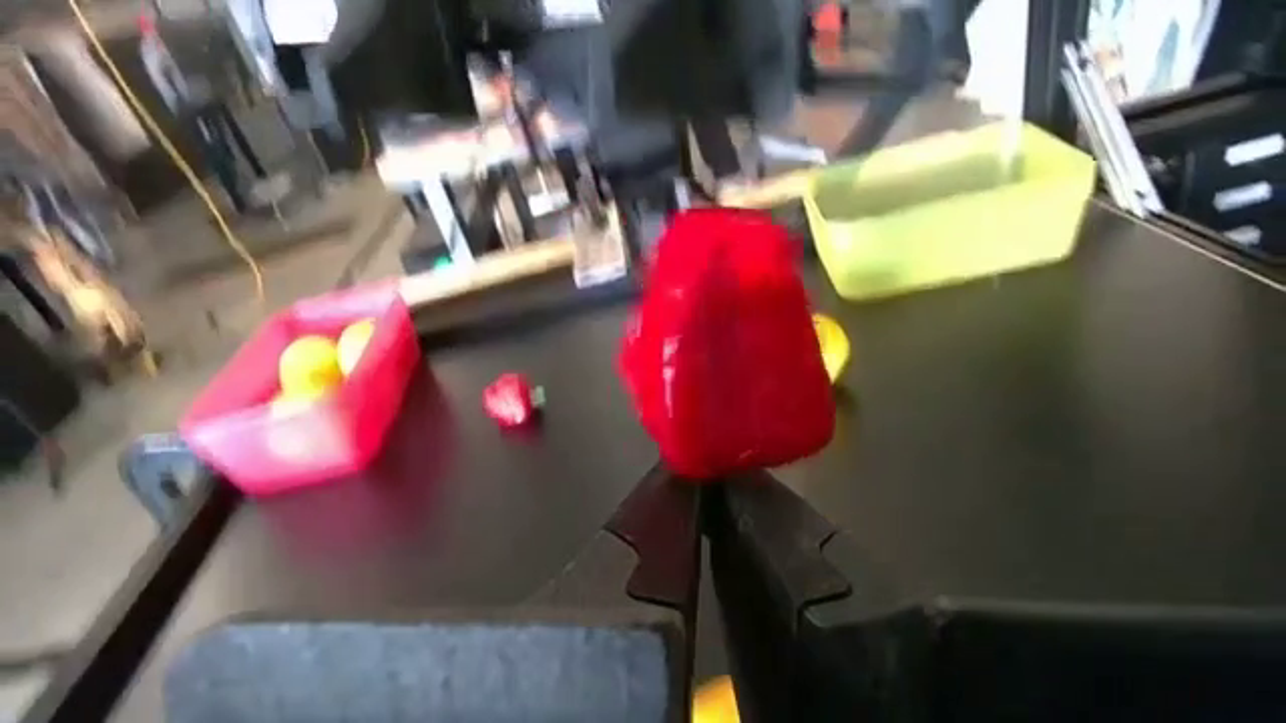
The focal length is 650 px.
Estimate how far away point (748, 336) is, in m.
0.089
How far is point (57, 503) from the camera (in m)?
2.283
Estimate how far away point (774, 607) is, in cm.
6.7
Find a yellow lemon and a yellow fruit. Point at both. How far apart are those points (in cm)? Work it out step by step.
Yellow lemon: pixel (836, 340), depth ~ 39.6 cm
Yellow fruit: pixel (310, 372), depth ~ 54.2 cm
Gap in the image plane ~ 39.7 cm
Depth gap = 54.2 - 39.6 = 14.6 cm
Straight-line distance = sqrt(gap in the image plane**2 + depth gap**2) = sqrt(39.7**2 + 14.6**2) = 42.3 cm
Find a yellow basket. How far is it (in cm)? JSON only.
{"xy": [949, 209], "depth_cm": 44.1}
